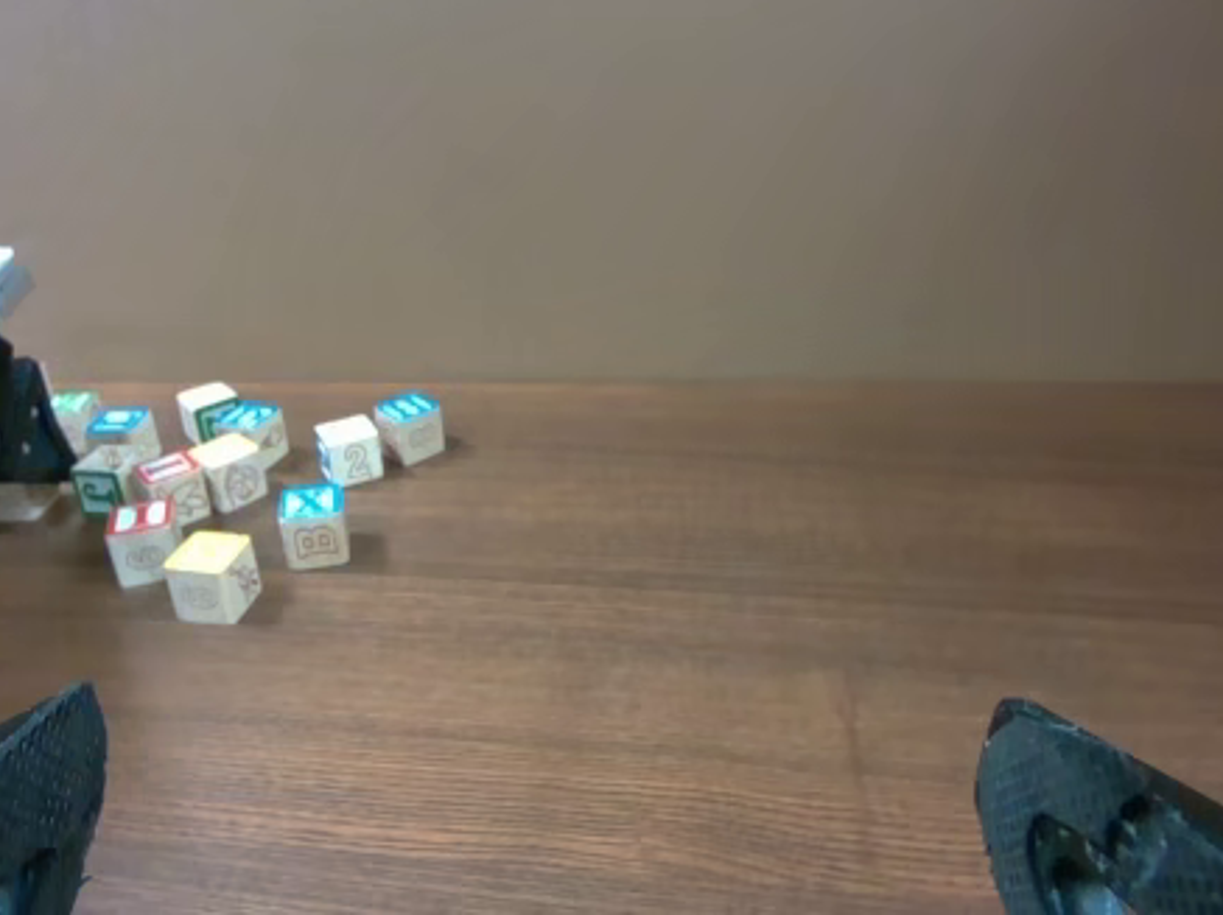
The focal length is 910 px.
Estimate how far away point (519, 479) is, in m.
0.510
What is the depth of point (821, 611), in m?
0.393
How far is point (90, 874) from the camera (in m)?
0.292
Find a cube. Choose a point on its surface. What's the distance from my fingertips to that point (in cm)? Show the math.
Where the fingertips would meet: at (540, 742), depth ~ 9.5 cm
Cube: at (211, 566), depth ~ 40.1 cm
Ahead = object depth - fingertip depth = 40.1 - 9.5 = 30.6 cm
Right of the fingertips ~ -14.6 cm
Down from the fingertips ~ 3.5 cm
Distance = sqrt(ahead**2 + right**2 + down**2) = sqrt(30.6**2 + (-14.6)**2 + 3.5**2) = 34.1 cm
